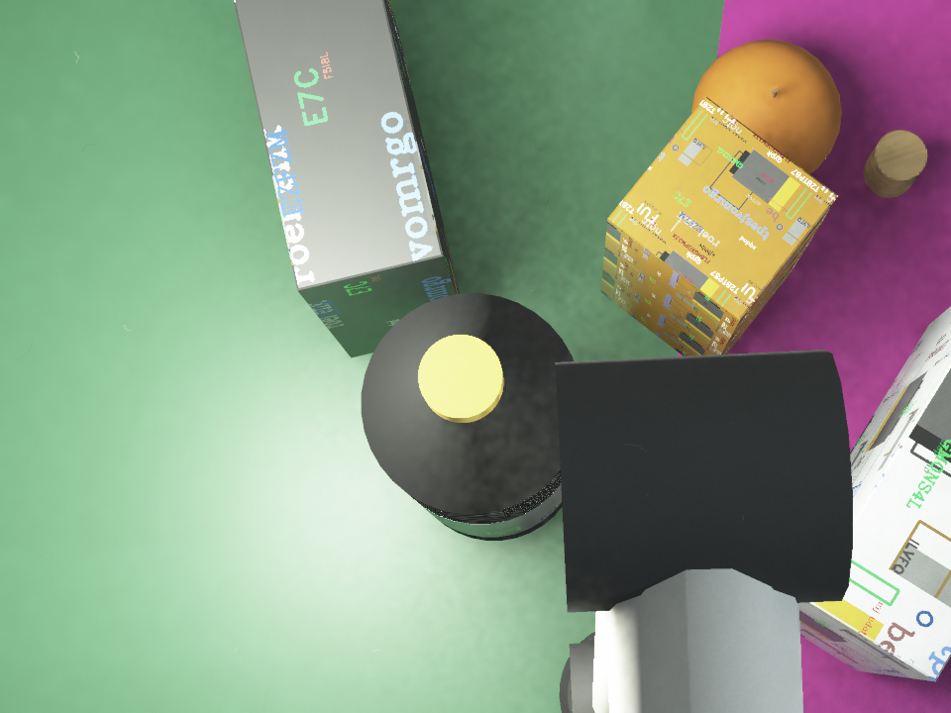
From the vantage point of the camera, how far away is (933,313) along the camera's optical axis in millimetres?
987

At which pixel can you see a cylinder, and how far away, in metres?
[895,163], 0.959 metres

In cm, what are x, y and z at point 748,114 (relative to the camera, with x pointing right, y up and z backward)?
(13.4, 11.9, -93.7)

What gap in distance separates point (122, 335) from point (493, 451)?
349 millimetres

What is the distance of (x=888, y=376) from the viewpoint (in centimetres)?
98.3

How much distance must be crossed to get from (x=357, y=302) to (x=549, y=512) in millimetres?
149

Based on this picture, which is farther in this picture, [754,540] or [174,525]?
[174,525]

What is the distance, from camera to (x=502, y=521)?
32.55 inches

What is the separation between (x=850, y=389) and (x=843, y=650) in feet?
0.506

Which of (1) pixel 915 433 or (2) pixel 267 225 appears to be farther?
(2) pixel 267 225

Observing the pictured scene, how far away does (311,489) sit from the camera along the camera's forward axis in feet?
3.249

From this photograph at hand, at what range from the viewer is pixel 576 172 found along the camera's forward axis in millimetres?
1007

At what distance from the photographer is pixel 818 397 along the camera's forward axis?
15.07 inches

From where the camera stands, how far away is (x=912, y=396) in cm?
84.1

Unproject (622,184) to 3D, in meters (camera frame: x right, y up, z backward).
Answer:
(0.077, 0.090, -1.005)

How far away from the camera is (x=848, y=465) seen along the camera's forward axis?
37.7cm

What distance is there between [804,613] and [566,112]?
31.8 cm

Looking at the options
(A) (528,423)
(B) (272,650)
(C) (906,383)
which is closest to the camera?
(A) (528,423)
